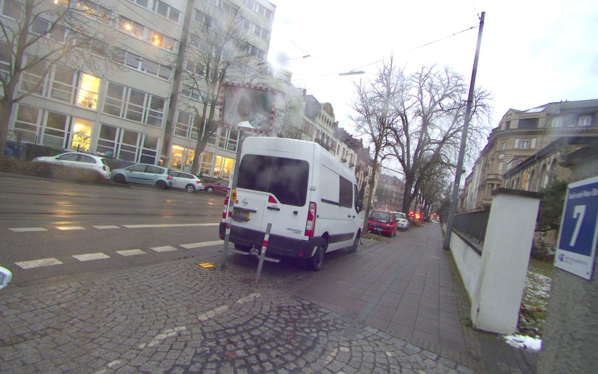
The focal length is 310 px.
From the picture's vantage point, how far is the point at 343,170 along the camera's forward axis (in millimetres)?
7440

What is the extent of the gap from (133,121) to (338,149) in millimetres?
54969

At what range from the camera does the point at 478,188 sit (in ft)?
208

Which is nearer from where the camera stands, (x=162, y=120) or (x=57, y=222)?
(x=57, y=222)

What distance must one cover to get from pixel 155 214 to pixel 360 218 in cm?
662

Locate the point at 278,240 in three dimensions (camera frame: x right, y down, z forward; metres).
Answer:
(-0.41, 0.79, 5.65)

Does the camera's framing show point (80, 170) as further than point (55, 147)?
No

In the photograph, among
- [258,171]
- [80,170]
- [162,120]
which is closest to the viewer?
[258,171]

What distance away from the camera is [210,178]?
1505 inches

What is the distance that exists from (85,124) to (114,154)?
3.82m

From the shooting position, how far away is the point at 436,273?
8022 mm

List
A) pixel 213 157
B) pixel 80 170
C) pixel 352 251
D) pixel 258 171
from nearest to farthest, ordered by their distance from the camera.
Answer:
1. pixel 258 171
2. pixel 352 251
3. pixel 80 170
4. pixel 213 157

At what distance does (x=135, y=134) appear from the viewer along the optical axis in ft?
108

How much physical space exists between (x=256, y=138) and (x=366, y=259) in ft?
15.3

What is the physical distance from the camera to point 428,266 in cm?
900

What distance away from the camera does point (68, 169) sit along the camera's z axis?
15938 mm

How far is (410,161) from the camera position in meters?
31.5

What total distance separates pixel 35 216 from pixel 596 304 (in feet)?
40.3

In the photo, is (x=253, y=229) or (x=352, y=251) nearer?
(x=253, y=229)

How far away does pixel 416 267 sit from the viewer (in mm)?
8502

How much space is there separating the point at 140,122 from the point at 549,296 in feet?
105

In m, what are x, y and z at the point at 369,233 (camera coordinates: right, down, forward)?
(3.94, 2.08, 17.47)

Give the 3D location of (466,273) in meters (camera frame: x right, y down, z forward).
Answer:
(3.86, 1.74, 7.13)
